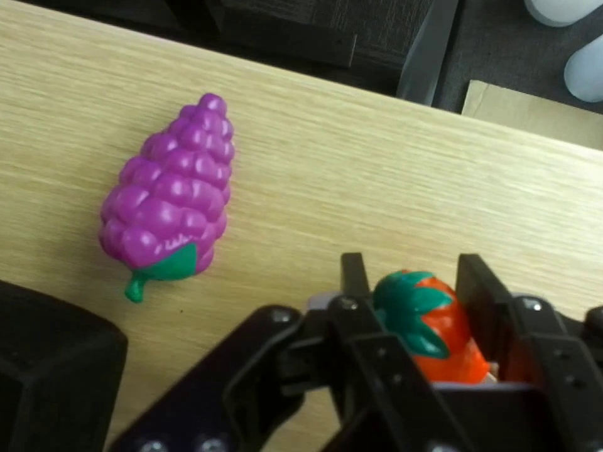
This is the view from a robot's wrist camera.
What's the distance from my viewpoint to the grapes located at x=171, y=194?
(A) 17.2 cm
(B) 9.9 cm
(A)
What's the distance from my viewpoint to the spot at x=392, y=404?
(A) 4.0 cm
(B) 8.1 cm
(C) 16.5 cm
(B)
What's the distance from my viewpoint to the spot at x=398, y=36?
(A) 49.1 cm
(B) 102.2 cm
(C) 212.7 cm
(B)
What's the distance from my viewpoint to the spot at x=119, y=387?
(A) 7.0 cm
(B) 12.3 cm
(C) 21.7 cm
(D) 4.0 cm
(C)
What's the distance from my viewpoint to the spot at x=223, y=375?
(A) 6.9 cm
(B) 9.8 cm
(B)
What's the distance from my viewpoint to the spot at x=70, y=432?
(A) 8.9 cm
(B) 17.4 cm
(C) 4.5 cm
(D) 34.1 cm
(B)
